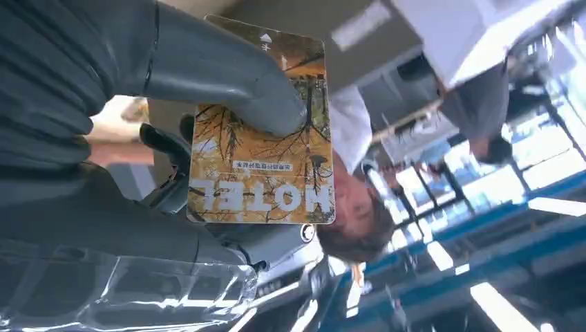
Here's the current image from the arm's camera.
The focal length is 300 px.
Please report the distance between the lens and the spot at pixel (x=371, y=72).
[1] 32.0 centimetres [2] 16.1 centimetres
1
